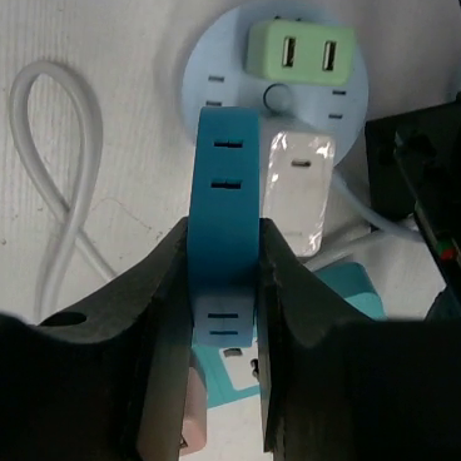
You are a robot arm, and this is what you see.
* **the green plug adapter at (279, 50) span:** 55 mm
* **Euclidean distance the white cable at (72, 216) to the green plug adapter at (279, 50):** 149 mm
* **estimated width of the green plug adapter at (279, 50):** 30 mm
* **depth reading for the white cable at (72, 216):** 280 mm
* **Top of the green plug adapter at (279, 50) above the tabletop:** 33 mm
